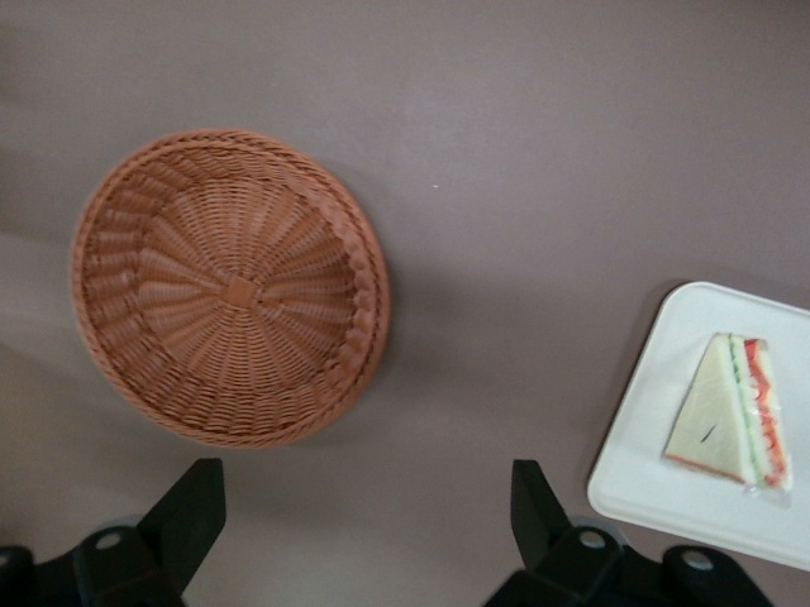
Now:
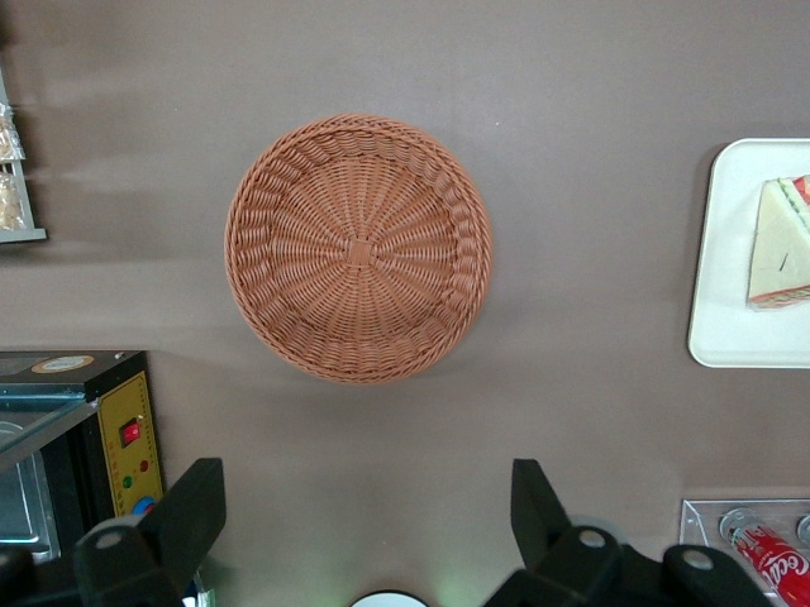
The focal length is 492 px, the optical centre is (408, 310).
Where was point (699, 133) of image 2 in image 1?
[658, 260]
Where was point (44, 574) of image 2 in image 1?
on the gripper
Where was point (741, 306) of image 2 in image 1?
[654, 459]
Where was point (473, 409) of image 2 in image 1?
[336, 492]
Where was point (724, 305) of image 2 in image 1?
[637, 453]
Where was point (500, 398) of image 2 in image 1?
[368, 489]
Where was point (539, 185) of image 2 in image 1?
[467, 269]
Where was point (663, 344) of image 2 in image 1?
[562, 477]
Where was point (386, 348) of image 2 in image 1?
[248, 406]
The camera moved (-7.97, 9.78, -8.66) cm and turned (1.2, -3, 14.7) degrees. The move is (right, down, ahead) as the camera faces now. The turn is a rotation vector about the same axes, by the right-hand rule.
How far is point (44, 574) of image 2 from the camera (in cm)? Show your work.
Same point in image 1: it moves with the camera, so can't triangulate
Depth by eye ≈ 10.1 cm
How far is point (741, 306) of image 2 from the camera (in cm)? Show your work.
Same point in image 1: (654, 459)
Lens distortion: small
Without the rotation = (654, 459) rotated by (-1.2, 3, -14.7) degrees = (721, 402)
Disparity in y = 402 - 306 = 96 px
Pixels from centre = 402 - 310 = 92 px
Depth = (focal length · move down - pixels from centre · move ahead) / disparity = (492 · 9.78 - 92 · (-8.66)) / 96 = (4811.76 - (-796.72)) / 96 = 5608.48 / 96 = 58.4 cm
